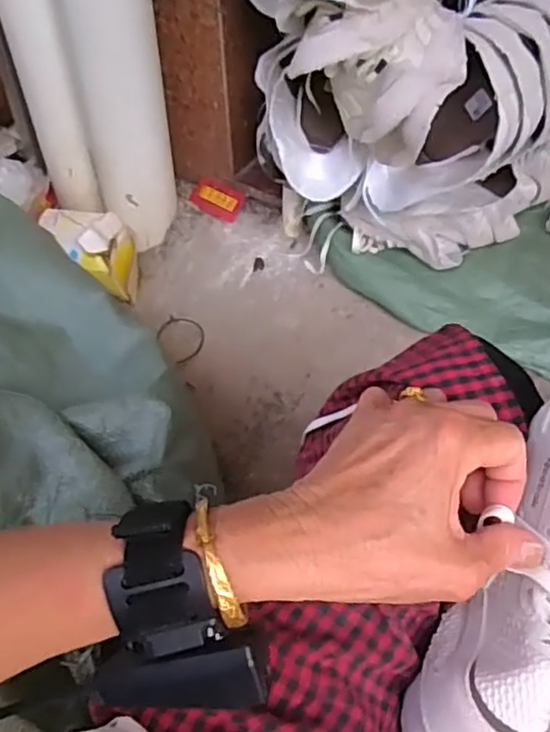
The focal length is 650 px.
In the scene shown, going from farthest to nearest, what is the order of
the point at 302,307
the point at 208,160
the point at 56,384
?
the point at 208,160 > the point at 302,307 > the point at 56,384

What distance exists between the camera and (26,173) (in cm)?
102.1

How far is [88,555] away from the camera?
0.826 feet

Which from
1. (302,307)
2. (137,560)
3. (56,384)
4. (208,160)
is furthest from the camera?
(208,160)

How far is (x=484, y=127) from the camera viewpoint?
73.7 centimetres

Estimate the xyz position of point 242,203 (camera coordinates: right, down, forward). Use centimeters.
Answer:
(-4.7, -25.1, 106.9)

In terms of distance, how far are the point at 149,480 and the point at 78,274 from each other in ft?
0.95

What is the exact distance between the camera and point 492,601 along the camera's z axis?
320 mm

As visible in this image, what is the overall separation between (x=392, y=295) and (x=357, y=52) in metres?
0.30

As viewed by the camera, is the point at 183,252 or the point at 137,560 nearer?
the point at 137,560

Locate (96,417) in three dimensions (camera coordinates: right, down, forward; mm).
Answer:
(-152, 47, 585)

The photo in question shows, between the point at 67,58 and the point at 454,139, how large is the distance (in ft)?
1.66

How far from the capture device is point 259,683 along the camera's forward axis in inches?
10.43

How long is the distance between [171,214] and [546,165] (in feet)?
1.85

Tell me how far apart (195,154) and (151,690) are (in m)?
0.91

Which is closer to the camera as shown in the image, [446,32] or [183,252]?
[446,32]

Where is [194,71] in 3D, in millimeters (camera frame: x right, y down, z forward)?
(-106, -401, 959)

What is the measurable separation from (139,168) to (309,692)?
2.695ft

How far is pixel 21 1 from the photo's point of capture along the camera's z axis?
910mm

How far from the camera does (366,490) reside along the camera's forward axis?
0.854ft

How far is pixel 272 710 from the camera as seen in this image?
1.027 feet

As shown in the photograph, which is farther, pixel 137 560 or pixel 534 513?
pixel 534 513

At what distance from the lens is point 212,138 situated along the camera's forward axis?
1.02 meters
